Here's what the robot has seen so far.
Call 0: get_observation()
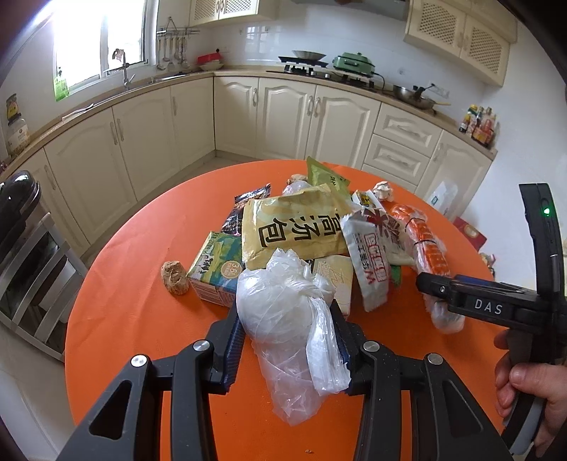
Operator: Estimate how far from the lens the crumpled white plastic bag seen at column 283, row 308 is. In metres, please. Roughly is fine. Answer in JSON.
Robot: {"estimate_m": 0.09}
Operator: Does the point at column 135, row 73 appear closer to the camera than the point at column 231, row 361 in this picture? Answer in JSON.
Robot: {"estimate": false}
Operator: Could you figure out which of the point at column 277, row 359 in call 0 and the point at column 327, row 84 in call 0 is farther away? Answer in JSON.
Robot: {"estimate": "point at column 327, row 84 in call 0"}
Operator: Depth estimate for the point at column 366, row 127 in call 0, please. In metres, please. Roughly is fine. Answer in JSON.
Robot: {"estimate_m": 1.26}
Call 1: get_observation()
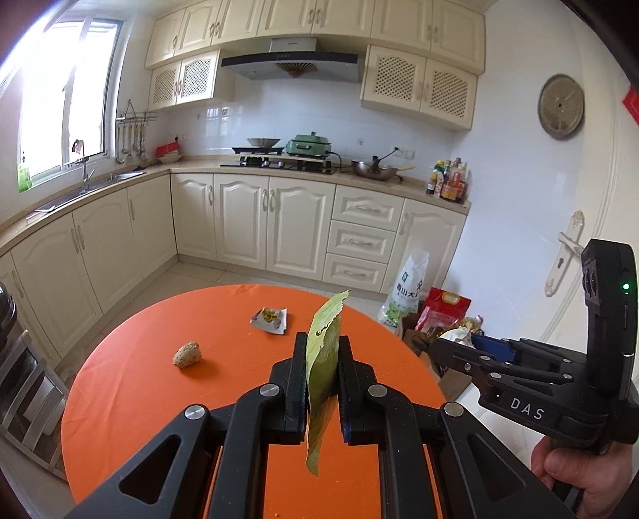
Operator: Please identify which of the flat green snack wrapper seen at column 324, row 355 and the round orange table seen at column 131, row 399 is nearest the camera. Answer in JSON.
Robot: {"estimate": "flat green snack wrapper"}
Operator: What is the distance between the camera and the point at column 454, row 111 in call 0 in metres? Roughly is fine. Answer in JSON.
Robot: {"estimate_m": 1.27}
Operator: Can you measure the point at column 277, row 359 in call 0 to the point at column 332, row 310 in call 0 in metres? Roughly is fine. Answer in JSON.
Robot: {"estimate_m": 0.03}
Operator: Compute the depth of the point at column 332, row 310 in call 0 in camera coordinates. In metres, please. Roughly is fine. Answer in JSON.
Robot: {"estimate_m": 0.10}
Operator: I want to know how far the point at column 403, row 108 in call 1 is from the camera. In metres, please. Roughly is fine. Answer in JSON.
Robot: {"estimate_m": 1.43}
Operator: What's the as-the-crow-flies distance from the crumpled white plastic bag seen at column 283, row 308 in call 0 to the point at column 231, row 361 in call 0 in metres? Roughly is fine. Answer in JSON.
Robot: {"estimate_m": 0.03}
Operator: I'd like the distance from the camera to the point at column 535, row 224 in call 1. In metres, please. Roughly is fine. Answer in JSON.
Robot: {"estimate_m": 0.75}
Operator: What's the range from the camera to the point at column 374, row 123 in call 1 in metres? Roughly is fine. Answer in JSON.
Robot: {"estimate_m": 1.74}
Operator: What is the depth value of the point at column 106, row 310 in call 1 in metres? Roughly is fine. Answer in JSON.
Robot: {"estimate_m": 1.24}
